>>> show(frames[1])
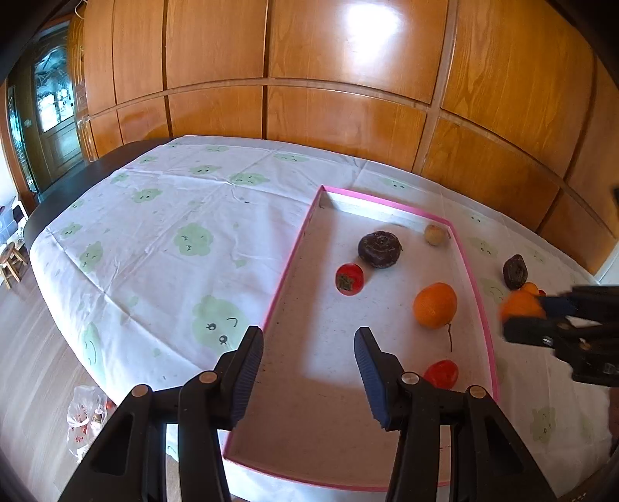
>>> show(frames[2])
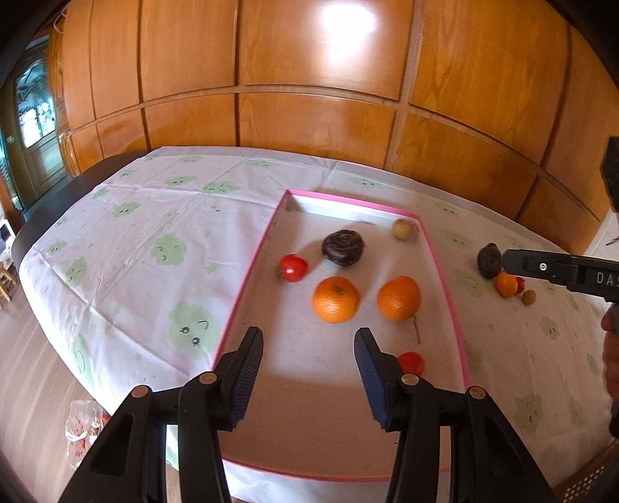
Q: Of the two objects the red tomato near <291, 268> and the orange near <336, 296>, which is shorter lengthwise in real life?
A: The red tomato
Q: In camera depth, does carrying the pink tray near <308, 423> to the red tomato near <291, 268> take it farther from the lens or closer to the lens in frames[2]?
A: Farther
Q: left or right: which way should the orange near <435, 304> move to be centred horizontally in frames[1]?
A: Left
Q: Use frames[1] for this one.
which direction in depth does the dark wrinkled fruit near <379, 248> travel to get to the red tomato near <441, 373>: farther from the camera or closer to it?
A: Closer
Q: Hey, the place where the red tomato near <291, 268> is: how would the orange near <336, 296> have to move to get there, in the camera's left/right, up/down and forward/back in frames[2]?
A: 3.7 cm to the left; 2.2 cm up; 3.0 cm forward
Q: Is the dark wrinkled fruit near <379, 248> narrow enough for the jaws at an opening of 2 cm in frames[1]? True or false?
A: False
